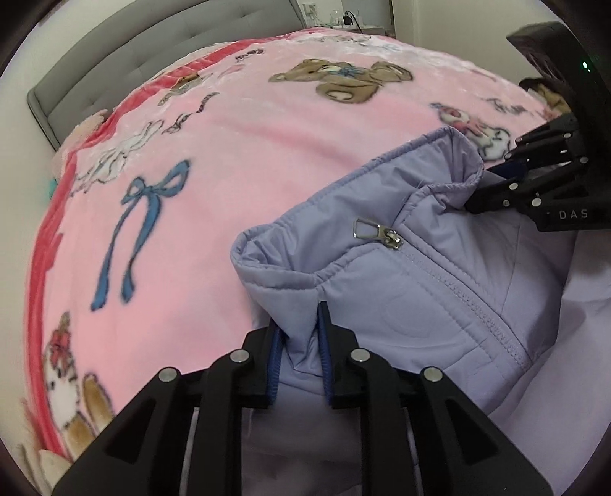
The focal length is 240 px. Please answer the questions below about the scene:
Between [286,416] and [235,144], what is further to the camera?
[235,144]

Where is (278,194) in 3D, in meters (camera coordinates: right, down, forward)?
(-0.018, -0.047, 0.171)

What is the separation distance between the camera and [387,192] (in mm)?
134

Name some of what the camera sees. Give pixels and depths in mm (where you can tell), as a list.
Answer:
- grey padded headboard (152, 49)
- lilac padded jacket (401, 297): 112 mm
- pink cartoon-print blanket (229, 152): 215 mm

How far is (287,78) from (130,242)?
332mm

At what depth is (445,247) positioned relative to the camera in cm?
11.8

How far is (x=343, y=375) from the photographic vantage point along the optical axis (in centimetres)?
7.0

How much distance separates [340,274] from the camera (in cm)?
12.6

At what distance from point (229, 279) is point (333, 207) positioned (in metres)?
0.076

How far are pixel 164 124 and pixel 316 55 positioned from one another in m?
0.339

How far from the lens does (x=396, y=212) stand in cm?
13.6

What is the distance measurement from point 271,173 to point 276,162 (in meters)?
0.014

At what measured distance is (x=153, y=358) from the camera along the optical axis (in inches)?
4.79

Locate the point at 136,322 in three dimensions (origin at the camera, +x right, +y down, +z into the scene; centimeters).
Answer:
(-12.2, 4.8, 13.7)

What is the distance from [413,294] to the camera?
11.1 centimetres

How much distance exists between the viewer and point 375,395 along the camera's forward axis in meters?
0.057

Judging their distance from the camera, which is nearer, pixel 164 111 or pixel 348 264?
pixel 348 264

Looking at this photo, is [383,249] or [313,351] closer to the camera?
[313,351]
